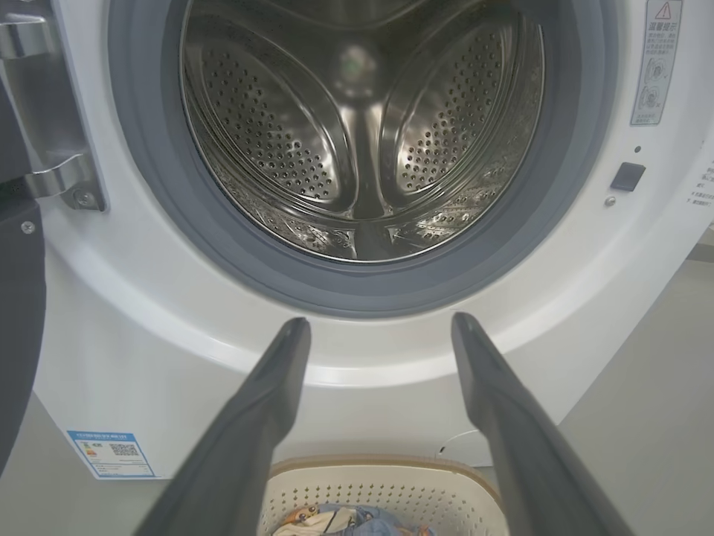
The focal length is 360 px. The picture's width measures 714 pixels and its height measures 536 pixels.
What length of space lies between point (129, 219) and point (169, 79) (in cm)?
10.4

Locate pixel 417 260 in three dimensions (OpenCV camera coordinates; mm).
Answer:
(61, -7, 363)

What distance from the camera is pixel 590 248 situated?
0.32 m

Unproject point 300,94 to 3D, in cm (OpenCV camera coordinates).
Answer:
(-8.4, -25.8, 56.2)

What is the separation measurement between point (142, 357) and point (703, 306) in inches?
56.31

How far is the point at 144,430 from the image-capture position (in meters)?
0.39

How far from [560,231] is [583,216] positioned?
0.073ft

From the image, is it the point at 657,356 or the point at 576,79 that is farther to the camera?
the point at 657,356

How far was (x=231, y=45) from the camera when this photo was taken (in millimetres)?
526

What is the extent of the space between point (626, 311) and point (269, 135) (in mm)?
540

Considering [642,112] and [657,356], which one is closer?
[642,112]

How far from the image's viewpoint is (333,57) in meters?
0.53

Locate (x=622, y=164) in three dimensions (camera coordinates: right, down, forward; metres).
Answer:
(0.212, -0.083, 0.273)

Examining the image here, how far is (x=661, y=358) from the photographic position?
794 mm

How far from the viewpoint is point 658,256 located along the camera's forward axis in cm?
30.5

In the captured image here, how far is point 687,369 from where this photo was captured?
2.520 ft

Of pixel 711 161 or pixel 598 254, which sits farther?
pixel 598 254

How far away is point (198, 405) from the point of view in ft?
1.23

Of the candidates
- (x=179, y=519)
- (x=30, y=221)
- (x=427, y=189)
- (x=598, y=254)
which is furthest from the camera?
(x=427, y=189)

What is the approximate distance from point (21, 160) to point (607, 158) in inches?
15.15

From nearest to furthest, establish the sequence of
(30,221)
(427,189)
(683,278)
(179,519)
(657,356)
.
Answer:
1. (179,519)
2. (30,221)
3. (427,189)
4. (657,356)
5. (683,278)

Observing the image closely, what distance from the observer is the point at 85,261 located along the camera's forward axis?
0.937 feet

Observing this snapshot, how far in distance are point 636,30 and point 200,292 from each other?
37.3cm
